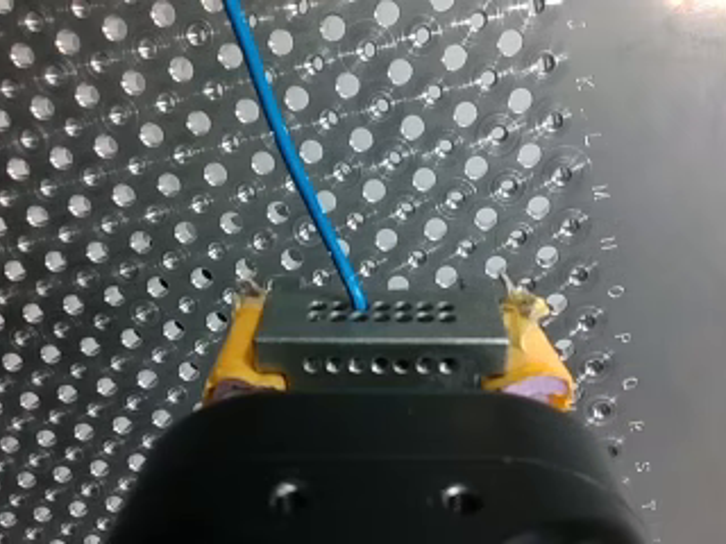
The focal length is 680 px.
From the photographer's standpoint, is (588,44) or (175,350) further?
(175,350)

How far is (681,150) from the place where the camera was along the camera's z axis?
0.251 m

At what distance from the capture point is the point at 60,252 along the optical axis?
0.294m

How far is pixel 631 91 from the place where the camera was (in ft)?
0.812

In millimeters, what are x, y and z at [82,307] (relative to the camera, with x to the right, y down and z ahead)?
(-121, 15, 301)

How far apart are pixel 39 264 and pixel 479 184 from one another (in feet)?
0.617

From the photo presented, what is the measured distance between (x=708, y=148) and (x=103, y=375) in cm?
26.7

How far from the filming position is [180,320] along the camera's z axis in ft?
0.974

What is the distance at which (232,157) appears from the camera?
0.272 meters

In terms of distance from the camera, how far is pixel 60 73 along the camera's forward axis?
27.1 centimetres

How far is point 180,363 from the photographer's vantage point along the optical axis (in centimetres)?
30.3

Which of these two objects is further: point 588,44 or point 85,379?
point 85,379

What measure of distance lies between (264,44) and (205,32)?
0.074ft

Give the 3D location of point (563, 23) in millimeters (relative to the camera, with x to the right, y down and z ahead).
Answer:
(71, -88, 243)

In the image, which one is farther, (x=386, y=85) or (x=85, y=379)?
(x=85, y=379)

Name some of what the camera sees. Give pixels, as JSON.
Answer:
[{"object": "blue cable", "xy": [291, 146]}, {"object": "dark multi-hole connector", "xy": [377, 336]}]

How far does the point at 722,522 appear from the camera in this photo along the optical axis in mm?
296

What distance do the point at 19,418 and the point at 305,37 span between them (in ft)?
0.716
